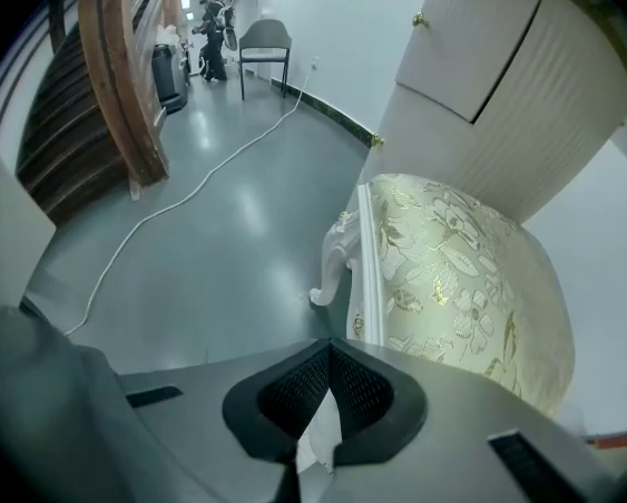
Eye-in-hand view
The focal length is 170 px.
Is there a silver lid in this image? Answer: no
dist point (223,326) to point (324,189) (centimetres)? Answer: 68.1 centimetres
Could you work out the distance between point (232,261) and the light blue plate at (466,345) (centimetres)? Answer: not in view
